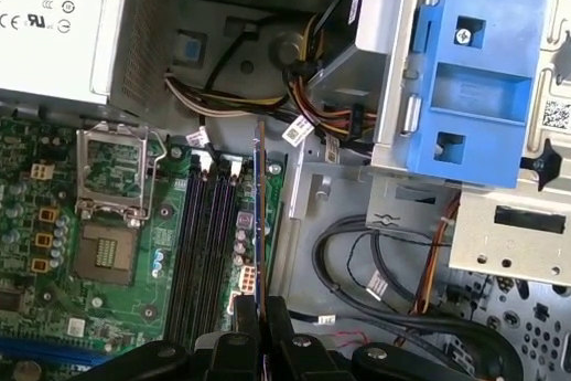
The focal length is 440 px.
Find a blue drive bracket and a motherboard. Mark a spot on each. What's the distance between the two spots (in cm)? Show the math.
Blue drive bracket: pixel (477, 38), depth ≈ 16.2 cm
Motherboard: pixel (81, 264), depth ≈ 31.4 cm
Offset in the image plane ≈ 23.2 cm
Depth offset = 31.4 - 16.2 = 15.2 cm
Total distance = sqrt(offset in the image plane^2 + depth offset^2) = sqrt(23.2^2 + 15.2^2) = 27.7 cm
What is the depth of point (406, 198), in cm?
27.4
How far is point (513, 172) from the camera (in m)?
0.16
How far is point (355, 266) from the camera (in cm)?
32.8
